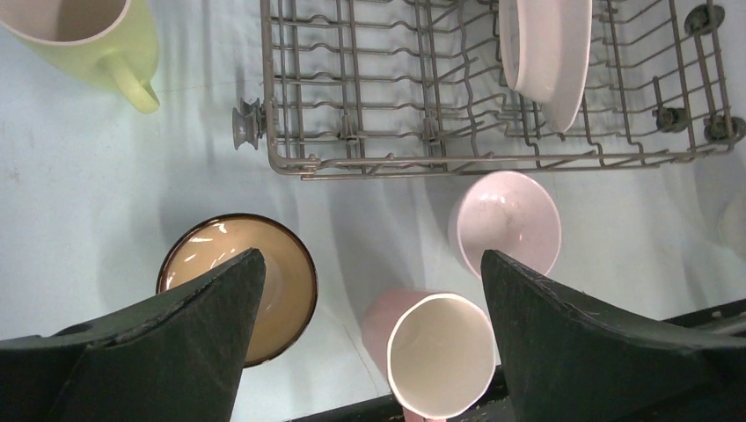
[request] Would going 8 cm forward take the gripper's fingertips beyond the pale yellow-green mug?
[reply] No
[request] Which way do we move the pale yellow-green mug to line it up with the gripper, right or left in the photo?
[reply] Right
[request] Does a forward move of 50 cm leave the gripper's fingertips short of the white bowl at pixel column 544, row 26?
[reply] No
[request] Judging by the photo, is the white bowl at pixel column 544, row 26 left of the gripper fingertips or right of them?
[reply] Right
